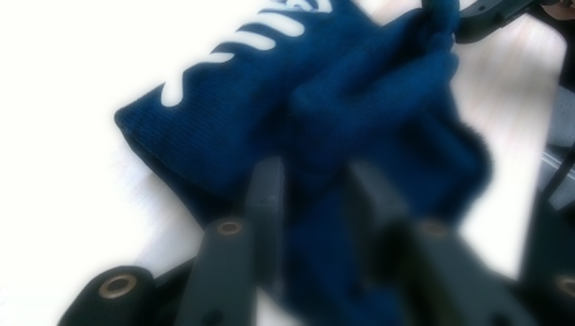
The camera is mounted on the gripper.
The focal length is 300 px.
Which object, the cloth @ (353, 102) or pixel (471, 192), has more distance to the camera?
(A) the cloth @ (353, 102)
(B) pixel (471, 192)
B

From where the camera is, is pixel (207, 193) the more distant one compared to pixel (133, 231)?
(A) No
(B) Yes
A

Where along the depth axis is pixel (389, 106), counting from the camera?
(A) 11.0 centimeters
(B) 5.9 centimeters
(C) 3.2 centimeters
A

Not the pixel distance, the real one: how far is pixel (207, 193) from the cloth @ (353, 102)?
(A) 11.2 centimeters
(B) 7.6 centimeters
B

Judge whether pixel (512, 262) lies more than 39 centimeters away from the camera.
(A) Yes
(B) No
B

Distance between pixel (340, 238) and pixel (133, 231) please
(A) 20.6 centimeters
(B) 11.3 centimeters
B

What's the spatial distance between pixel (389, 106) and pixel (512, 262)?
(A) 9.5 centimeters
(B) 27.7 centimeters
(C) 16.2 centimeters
C

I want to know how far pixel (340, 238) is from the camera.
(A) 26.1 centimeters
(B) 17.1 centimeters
B

